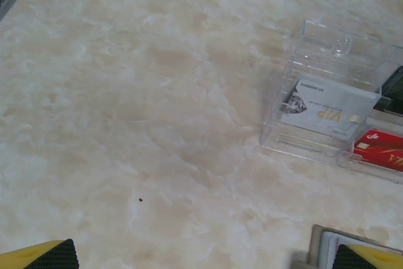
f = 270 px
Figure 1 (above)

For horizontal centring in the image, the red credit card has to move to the left.
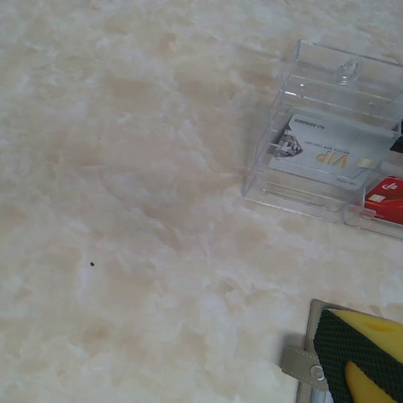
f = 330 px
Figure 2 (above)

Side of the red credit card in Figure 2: right.
